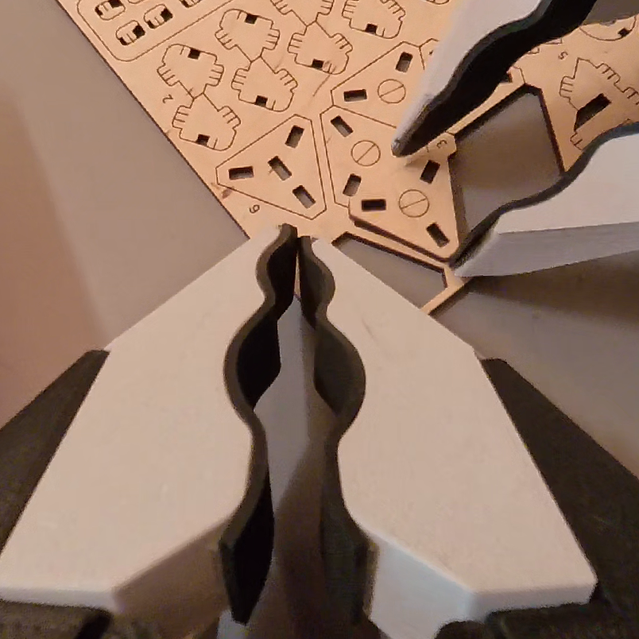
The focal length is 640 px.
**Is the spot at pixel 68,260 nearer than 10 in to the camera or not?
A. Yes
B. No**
A

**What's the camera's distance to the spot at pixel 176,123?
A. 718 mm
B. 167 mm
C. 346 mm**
B

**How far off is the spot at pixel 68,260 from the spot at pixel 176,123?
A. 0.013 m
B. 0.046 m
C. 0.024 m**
B

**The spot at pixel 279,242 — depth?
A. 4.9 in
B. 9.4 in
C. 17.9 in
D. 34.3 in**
A

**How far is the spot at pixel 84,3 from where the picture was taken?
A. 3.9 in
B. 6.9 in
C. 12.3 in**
B

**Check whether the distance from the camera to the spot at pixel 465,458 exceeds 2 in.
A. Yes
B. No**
A

